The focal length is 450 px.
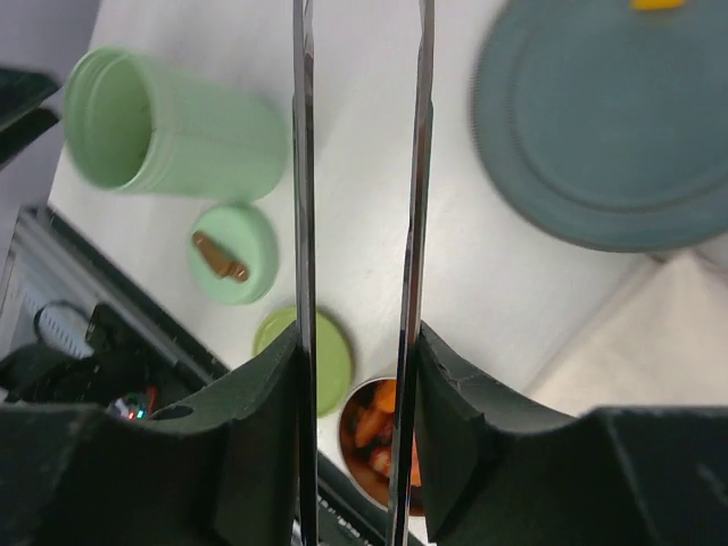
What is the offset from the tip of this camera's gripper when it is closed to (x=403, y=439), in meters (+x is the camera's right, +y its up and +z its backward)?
(0.013, -0.030, 0.024)

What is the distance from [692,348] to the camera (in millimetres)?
294

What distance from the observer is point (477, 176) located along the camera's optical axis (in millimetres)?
361

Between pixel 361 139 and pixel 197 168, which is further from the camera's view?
pixel 361 139

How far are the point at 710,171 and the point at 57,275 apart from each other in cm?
74.1

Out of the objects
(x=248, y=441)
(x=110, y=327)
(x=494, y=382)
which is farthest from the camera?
(x=110, y=327)

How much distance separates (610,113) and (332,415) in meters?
0.354

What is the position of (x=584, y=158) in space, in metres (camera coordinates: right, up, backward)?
(0.159, 0.084, -0.319)

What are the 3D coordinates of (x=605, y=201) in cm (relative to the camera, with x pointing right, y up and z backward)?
(17.2, 5.2, -31.4)

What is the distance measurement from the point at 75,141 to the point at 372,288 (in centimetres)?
27.0

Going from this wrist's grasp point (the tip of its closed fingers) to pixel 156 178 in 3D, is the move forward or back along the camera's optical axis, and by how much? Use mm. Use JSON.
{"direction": "forward", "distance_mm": 173}

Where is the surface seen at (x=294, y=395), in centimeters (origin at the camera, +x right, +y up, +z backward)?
(-1.6, -2.8, -10.2)

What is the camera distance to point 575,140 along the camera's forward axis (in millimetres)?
320

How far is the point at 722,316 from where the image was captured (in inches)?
11.13

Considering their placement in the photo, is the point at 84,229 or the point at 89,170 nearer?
the point at 89,170

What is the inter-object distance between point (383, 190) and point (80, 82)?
25.4 centimetres

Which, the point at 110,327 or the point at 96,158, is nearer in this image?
the point at 96,158

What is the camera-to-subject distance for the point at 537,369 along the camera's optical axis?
356 mm

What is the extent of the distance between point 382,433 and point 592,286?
0.686 ft

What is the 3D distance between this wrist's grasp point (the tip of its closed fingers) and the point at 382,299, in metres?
0.260

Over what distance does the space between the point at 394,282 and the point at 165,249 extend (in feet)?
0.955

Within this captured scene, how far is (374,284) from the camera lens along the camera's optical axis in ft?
1.347

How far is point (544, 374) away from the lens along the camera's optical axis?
35.0 cm

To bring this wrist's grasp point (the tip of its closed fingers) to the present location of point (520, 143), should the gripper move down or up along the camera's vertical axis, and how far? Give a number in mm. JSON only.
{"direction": "up", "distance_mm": 115}

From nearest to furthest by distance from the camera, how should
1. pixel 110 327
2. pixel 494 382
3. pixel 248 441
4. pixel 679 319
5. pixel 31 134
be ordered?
pixel 248 441
pixel 494 382
pixel 679 319
pixel 31 134
pixel 110 327

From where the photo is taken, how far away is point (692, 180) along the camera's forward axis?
0.292 meters

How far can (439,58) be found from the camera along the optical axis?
36.4 centimetres
